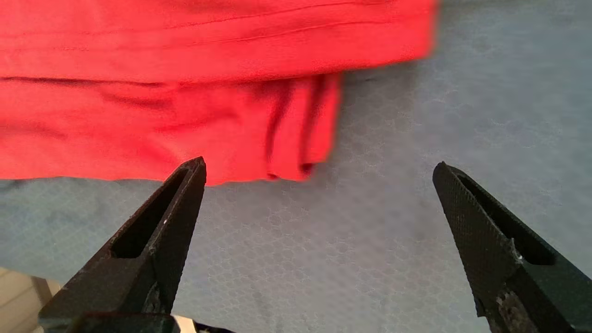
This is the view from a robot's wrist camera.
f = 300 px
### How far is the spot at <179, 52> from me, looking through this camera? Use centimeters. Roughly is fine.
13

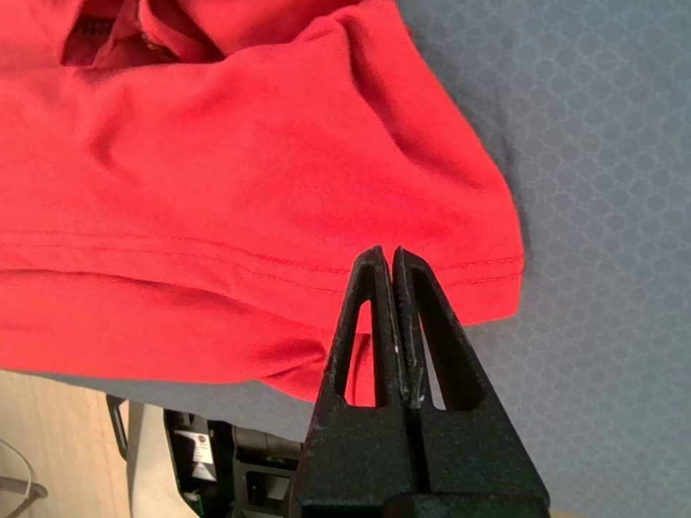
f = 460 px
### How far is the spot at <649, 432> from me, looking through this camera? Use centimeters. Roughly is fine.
19

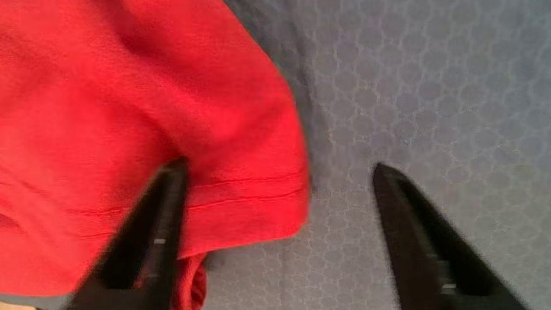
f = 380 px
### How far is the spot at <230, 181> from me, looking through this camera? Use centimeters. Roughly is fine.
12

